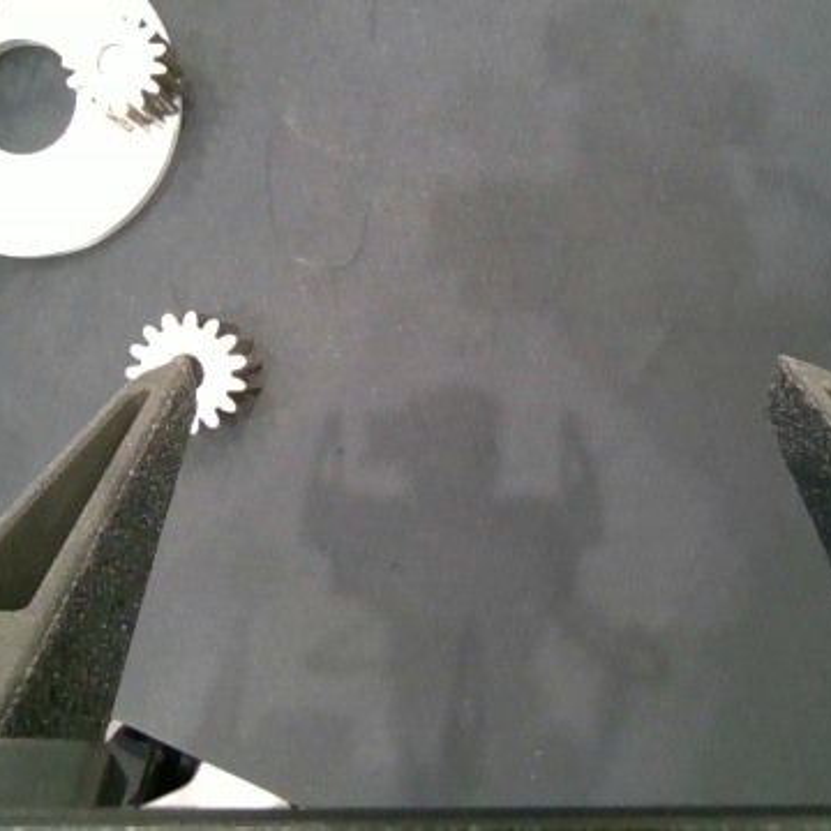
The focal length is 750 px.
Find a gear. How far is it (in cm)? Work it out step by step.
Location: (128, 70)
Opposite edges: (98, 103), (171, 47)
Apparent size = sqrt((171 - 98)^2 + (103 - 47)^2) = 92 px
True size ≈ 3.8 cm
Distance from the camera = focal length * true size / apparent size = 750 * 3.8 / 92 = 31.0 cm
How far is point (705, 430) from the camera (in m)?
0.331
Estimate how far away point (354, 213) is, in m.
0.333
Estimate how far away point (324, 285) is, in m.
0.335
